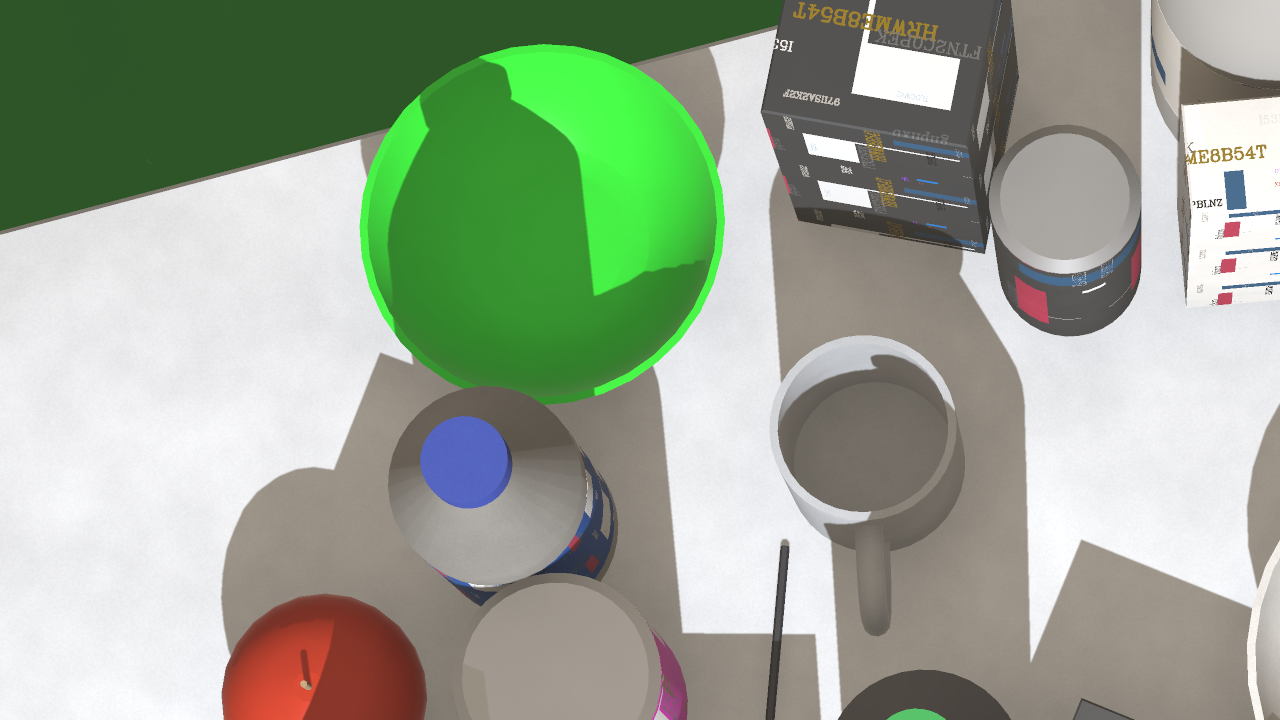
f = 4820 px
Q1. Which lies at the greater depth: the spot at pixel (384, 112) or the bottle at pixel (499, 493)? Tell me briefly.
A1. The spot at pixel (384, 112).

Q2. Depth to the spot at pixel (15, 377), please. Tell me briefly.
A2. Around 1.84 metres.

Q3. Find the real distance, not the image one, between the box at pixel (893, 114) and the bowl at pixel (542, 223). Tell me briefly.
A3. Roughly 0.23 metres in a straight line.

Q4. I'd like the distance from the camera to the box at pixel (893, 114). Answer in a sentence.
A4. I'd estimate 1.63 metres.

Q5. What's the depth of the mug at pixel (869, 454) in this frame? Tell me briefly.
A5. About 1.80 metres.

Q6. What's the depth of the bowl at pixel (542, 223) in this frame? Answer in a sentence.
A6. The bowl at pixel (542, 223) sits about 1.82 metres away.

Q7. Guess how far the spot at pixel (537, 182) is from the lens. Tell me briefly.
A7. 1.83 metres, roughly.

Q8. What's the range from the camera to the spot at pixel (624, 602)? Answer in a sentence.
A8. The spot at pixel (624, 602) sits about 1.69 metres away.

